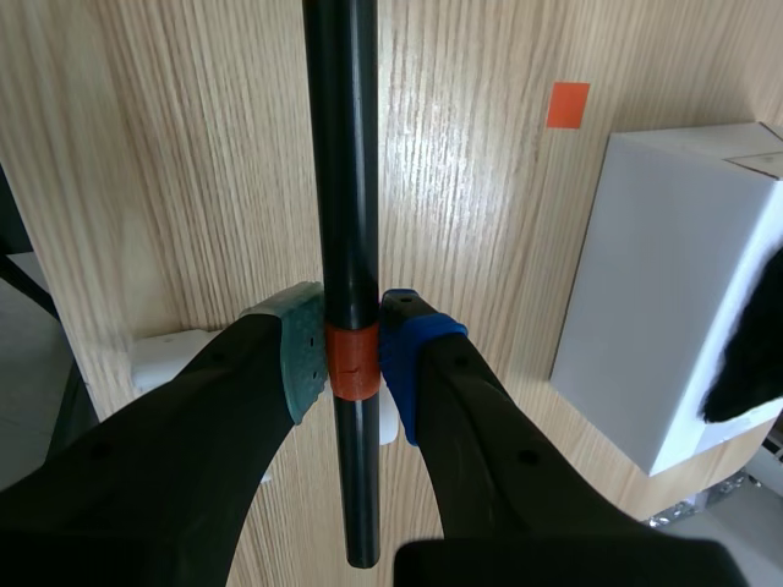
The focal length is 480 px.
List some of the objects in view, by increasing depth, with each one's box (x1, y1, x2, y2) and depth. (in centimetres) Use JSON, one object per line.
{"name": "white plastic object", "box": [131, 330, 399, 445], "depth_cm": 16.4}
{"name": "white box", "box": [552, 124, 783, 474], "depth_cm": 19.7}
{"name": "orange square sticker", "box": [547, 82, 590, 128], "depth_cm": 20.5}
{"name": "black fuzzy object", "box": [701, 248, 783, 423], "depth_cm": 21.6}

